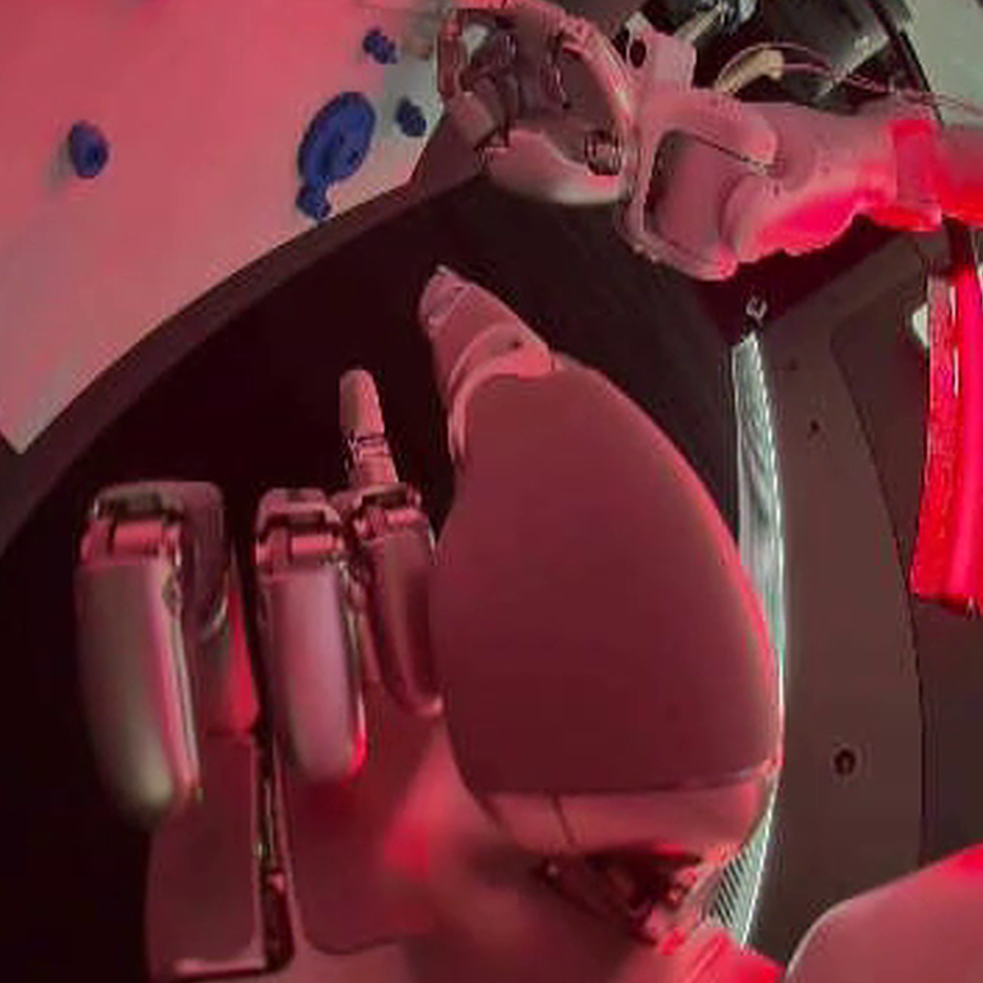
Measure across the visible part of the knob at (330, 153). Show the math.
Real size ~ 7.9 cm
Opposite edges: (301, 212), (360, 95)
Size in the image = sqrt((360 - 301)**2 + (212 - 95)**2) = 131 px
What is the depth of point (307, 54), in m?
0.14
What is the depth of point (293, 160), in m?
0.20
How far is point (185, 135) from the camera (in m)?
0.12
